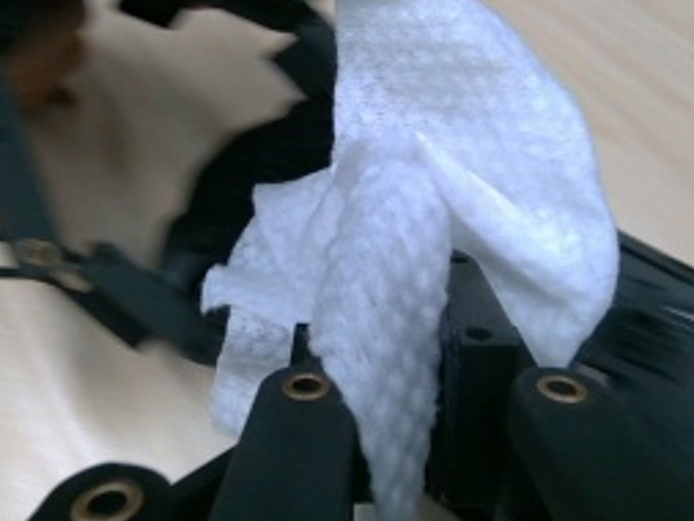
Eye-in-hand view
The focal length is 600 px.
Depth reading at the crumpled white wipe located at (445, 149)?
The distance from the camera to the crumpled white wipe located at (445, 149) is 3.5 inches.
Do you think the surface at (689, 56) or the surface at (17, 163) is closer to the camera?
Between the surface at (689, 56) and the surface at (17, 163), the one more in the foreground is the surface at (17, 163).
What's the camera's distance to the surface at (45, 234)?
From the viewpoint of this photo, the surface at (45, 234) is 4.2 inches away.
Estimate the depth separation of the surface at (141, 434) relative to the surface at (237, 324).
The surface at (141, 434) is farther from the camera than the surface at (237, 324) by 1.7 inches.
